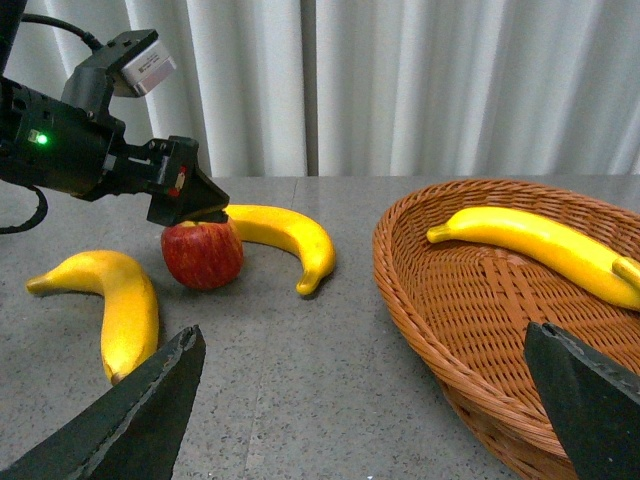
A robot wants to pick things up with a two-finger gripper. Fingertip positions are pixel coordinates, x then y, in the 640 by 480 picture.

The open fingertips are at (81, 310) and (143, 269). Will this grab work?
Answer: Yes

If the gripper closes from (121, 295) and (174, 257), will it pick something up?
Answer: No

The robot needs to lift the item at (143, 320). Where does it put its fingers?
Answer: [[100, 327], [163, 294]]

